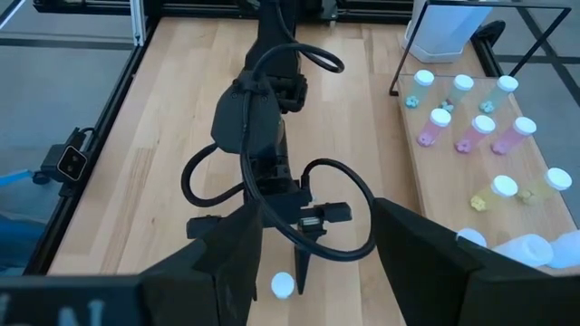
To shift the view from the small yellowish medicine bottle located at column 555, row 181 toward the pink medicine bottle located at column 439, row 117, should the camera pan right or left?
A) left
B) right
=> A) left
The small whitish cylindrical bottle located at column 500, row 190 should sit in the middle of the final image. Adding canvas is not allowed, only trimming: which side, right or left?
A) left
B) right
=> A) left
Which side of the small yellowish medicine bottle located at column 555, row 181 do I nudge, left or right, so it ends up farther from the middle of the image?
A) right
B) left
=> B) left
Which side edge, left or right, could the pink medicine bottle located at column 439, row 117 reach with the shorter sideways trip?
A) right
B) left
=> A) right
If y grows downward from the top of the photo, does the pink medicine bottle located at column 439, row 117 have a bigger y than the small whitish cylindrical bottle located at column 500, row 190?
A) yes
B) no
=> B) no
